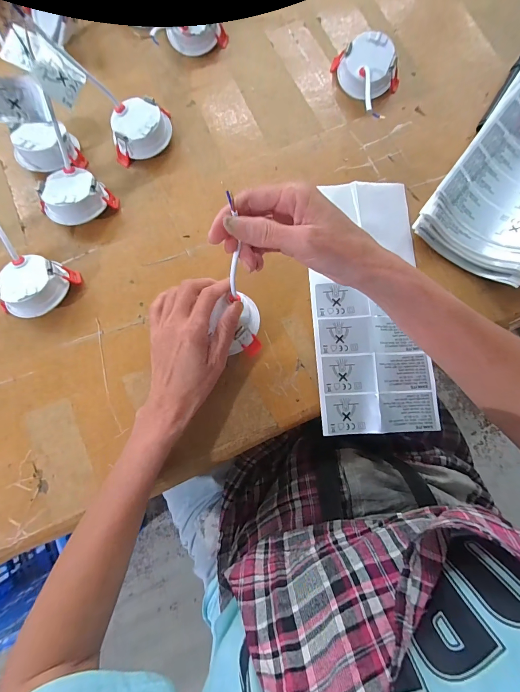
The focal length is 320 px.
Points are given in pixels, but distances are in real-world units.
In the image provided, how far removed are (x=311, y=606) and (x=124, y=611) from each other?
43.62 inches

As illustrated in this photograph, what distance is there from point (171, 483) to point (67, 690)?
0.152 meters

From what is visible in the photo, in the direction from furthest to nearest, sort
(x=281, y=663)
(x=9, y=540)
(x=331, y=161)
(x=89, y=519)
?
(x=331, y=161) → (x=9, y=540) → (x=89, y=519) → (x=281, y=663)

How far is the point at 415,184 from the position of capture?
397mm

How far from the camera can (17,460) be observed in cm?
33.3

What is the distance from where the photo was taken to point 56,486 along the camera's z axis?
0.328 metres

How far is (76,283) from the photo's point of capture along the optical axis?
36.5 centimetres

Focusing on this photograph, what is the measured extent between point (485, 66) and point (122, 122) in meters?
0.488

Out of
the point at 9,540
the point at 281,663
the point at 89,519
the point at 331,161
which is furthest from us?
the point at 331,161

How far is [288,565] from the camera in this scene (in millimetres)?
268

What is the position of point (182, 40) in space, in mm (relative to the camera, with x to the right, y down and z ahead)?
(-104, -410, 427)

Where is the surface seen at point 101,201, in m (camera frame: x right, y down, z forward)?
(-0.185, -0.169, 0.372)

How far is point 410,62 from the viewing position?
0.431 meters

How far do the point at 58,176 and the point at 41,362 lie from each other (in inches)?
8.38

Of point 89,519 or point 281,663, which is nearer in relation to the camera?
point 281,663

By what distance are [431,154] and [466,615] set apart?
1.549 ft

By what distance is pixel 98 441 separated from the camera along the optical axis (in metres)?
0.335

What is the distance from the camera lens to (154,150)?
392 millimetres

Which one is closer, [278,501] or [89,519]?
[89,519]

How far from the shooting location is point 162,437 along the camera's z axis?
287 millimetres

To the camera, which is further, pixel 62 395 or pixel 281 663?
pixel 62 395

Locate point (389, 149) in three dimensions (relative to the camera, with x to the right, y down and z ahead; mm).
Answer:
(166, -252, 408)

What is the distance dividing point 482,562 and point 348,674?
0.356ft
